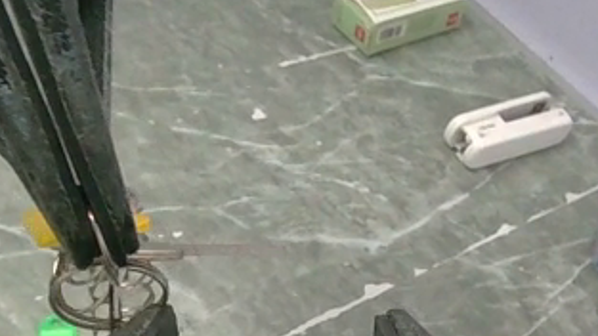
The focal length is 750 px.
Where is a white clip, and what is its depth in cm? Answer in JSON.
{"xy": [526, 125], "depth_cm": 58.7}
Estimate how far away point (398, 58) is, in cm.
66.1
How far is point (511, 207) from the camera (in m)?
0.566
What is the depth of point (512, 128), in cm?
58.1
